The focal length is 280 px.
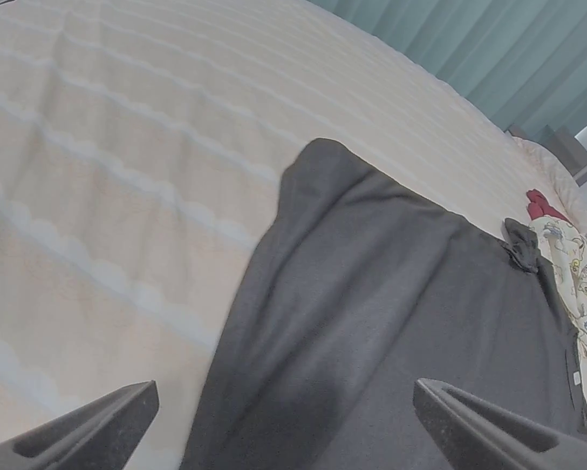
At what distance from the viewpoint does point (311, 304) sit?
19.7cm

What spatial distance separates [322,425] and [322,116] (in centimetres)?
35.6

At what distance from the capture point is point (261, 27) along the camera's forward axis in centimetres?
51.5

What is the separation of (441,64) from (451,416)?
1650mm

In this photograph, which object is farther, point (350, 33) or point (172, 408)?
point (350, 33)

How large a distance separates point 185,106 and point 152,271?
0.191m

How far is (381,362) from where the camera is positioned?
19.4cm

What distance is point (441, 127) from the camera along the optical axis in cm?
60.5

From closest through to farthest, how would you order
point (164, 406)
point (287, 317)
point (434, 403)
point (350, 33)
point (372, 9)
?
point (434, 403)
point (164, 406)
point (287, 317)
point (350, 33)
point (372, 9)

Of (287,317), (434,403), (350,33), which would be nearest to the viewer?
(434,403)

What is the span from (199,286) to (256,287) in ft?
0.124

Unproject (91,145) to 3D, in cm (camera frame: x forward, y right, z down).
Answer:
(19.7, -16.8, -7.7)

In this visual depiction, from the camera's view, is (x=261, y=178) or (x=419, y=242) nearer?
(x=261, y=178)

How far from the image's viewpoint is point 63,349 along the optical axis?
0.387ft

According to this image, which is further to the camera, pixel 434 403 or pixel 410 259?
pixel 410 259

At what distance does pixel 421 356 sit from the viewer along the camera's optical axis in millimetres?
212

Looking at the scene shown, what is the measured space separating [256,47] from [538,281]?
2.045 ft

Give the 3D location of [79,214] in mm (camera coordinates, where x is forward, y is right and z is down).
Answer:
(163, -147, -16)

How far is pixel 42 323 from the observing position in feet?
0.390

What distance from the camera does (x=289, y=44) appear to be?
1.657 ft

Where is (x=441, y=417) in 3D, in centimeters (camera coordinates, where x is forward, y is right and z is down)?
(6.5, 4.3, 5.1)

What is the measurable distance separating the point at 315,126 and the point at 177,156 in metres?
0.189

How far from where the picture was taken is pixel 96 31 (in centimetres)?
29.8
